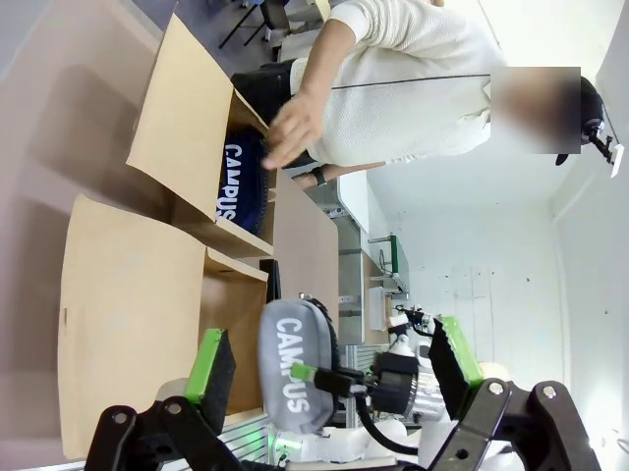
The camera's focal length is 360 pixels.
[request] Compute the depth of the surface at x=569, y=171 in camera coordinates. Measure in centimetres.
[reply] Measured from the camera, the surface at x=569, y=171 is 277.7 centimetres away.
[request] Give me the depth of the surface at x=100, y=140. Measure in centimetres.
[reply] The range from the camera to the surface at x=100, y=140 is 38.4 centimetres.
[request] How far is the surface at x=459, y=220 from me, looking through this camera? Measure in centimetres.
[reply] The z-distance from the camera to the surface at x=459, y=220 is 359.5 centimetres.
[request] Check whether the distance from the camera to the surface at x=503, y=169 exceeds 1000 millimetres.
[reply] yes
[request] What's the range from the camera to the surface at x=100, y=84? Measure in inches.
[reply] The surface at x=100, y=84 sits 14.9 inches from the camera.
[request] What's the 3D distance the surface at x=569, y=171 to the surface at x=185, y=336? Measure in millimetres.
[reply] The distance from the surface at x=569, y=171 to the surface at x=185, y=336 is 3623 millimetres.
